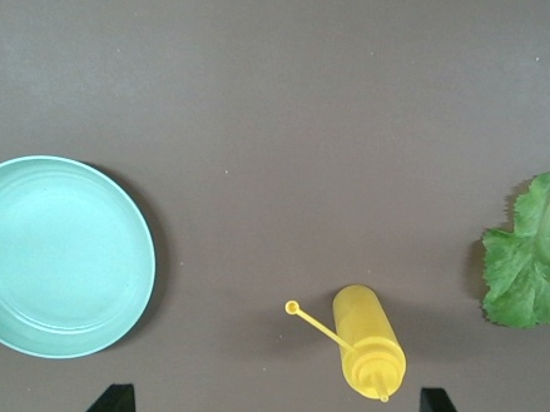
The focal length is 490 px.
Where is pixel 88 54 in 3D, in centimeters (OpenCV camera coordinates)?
(-17.4, -14.2, 47.3)

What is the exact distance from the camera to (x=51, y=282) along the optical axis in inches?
19.64

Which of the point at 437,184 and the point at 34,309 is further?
the point at 34,309

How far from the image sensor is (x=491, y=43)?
0.45 meters

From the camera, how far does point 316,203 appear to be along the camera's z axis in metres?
0.48

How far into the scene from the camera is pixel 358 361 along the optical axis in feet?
1.13

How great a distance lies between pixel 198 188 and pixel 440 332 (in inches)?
11.28

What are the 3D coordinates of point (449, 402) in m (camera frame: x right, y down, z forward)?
(0.049, 0.055, 0.130)

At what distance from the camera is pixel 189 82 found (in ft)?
1.54

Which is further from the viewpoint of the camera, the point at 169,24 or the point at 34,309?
the point at 34,309

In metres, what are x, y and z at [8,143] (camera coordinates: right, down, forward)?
(-0.257, -0.060, 0.490)

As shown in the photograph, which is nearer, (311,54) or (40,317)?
(311,54)

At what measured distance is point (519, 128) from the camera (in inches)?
17.87

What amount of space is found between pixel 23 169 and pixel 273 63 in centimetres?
25.6

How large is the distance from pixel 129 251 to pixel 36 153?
5.11 inches

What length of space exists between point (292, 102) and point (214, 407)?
0.33 metres

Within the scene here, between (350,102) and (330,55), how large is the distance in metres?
0.05

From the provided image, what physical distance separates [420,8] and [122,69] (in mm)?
285

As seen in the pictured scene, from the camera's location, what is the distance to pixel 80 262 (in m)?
0.49

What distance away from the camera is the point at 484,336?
1.589 ft

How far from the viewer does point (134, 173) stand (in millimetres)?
485
